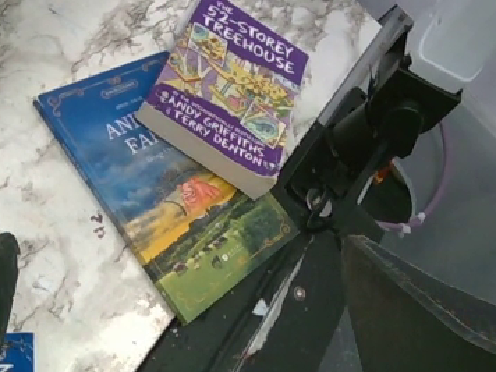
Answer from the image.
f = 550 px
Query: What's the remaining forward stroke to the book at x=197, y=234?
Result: Approx. 0.169 meters
